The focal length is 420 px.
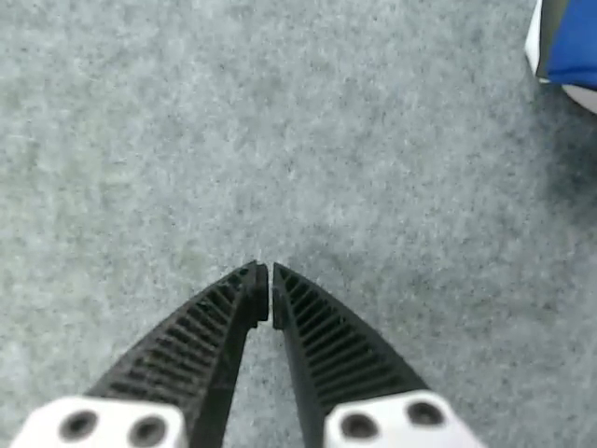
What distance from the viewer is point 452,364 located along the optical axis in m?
0.135

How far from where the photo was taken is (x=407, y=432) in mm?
72

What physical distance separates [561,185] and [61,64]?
0.171m

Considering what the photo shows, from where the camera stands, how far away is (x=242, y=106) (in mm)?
142

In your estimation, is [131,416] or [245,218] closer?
[131,416]

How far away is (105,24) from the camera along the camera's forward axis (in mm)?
144

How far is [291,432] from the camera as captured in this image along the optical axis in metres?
0.134

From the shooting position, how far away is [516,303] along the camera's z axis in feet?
0.448

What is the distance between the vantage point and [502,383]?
5.30 inches

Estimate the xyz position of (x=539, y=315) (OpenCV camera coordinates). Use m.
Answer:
(0.079, 0.031, 0.136)

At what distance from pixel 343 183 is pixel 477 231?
4.6cm

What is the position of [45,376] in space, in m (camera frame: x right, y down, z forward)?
(-0.079, 0.050, 0.135)

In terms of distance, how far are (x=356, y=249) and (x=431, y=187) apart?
0.032 m

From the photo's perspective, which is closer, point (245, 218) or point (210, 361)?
point (210, 361)

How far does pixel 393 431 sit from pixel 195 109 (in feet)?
0.368

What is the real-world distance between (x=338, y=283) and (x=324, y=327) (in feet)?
0.120

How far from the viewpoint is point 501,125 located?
141 millimetres

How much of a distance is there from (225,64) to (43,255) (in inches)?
3.40

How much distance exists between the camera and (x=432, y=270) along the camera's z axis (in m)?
0.137

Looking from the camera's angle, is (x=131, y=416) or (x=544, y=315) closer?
(x=131, y=416)

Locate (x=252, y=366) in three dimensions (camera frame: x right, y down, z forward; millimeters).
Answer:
(-13, 47, 136)
